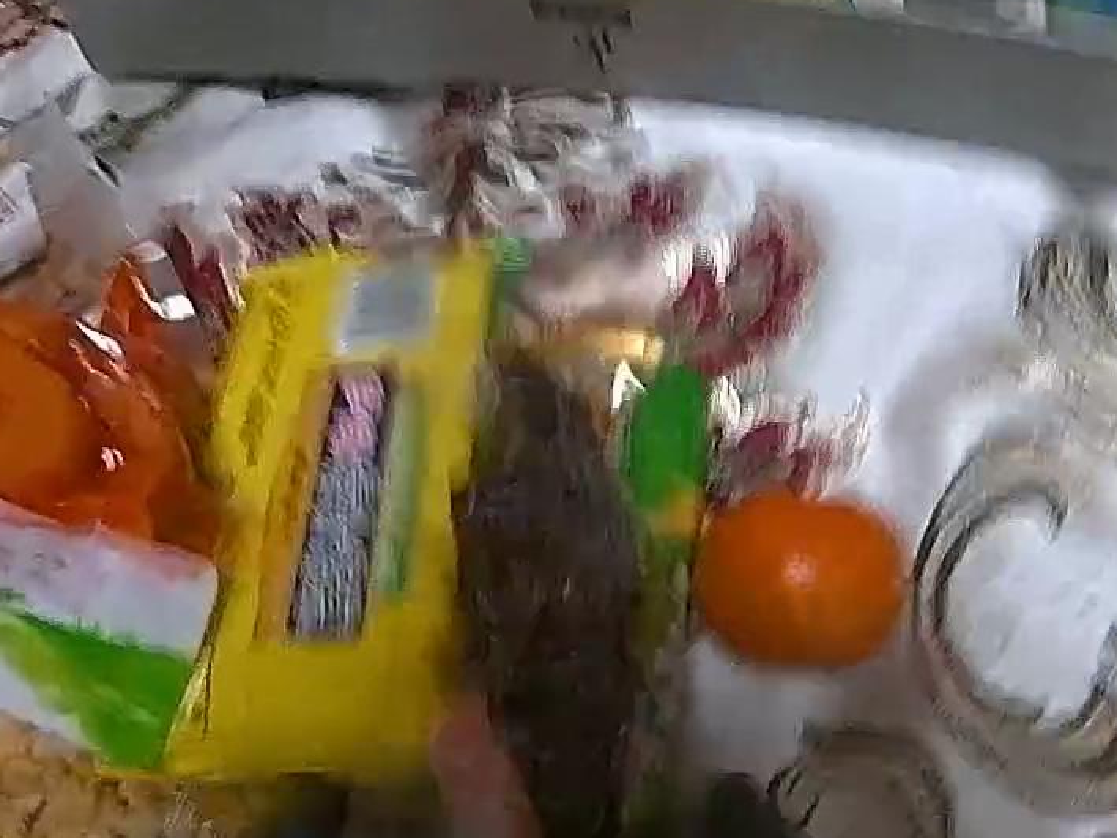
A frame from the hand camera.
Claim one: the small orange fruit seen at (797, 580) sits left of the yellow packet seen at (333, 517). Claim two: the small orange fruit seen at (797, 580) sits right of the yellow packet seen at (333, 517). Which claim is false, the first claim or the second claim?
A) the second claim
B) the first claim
B) the first claim
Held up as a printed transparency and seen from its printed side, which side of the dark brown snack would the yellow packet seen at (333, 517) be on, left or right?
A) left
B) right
A) left
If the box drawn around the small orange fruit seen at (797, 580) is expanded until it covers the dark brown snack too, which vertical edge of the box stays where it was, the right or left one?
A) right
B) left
A) right
